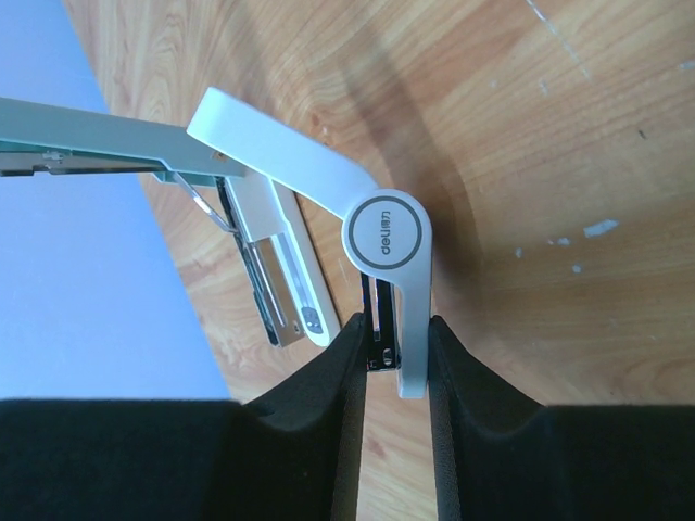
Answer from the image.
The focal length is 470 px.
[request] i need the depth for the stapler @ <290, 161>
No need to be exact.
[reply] Roughly 140 mm.
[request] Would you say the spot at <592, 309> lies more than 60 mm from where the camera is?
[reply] yes
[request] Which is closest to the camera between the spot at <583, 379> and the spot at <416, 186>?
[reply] I'd say the spot at <583, 379>.
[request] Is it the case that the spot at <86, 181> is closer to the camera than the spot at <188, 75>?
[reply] no
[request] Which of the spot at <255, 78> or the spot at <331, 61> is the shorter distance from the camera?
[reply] the spot at <331, 61>
